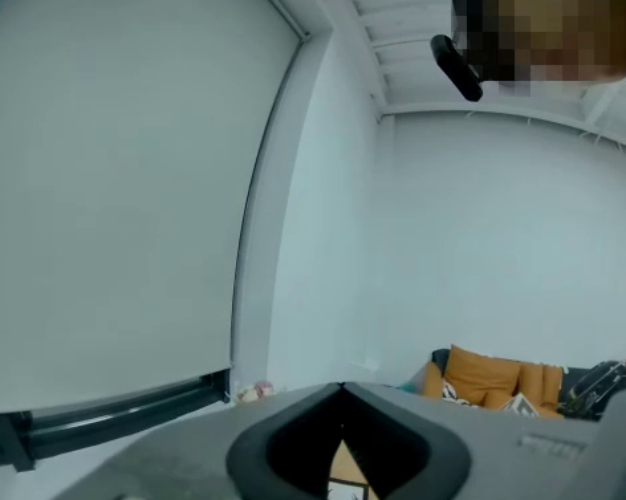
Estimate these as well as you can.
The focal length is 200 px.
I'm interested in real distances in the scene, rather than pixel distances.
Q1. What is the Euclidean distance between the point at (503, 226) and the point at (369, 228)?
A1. approx. 40.4 in

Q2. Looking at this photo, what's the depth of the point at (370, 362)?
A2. approx. 54.7 in

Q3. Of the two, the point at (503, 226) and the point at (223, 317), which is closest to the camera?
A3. the point at (223, 317)

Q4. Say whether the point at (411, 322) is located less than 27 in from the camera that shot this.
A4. no

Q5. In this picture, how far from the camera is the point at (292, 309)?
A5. approx. 32.1 in

